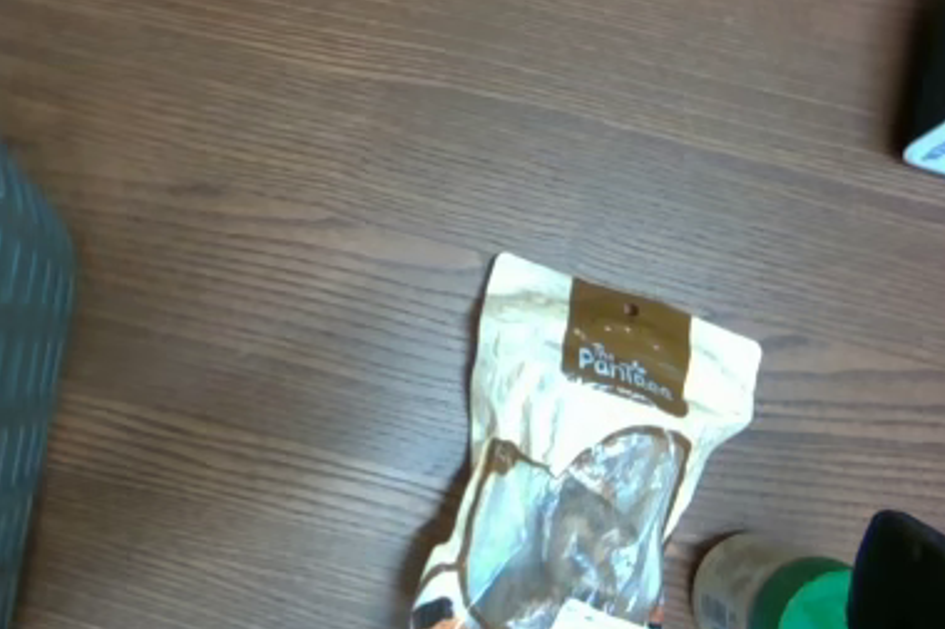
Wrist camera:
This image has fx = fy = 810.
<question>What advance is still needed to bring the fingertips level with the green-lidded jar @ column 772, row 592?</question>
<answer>19.0 cm.</answer>
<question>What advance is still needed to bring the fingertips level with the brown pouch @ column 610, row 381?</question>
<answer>27.4 cm.</answer>
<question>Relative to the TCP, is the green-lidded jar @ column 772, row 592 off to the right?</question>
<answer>Yes.</answer>
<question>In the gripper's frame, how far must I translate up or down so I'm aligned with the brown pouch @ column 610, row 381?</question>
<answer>Down by 15.6 cm.</answer>
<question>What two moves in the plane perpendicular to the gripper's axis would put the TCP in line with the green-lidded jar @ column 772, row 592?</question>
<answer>Right by 18.1 cm, then down by 21.4 cm.</answer>
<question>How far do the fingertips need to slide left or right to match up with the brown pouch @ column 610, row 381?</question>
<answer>Right by 12.2 cm.</answer>
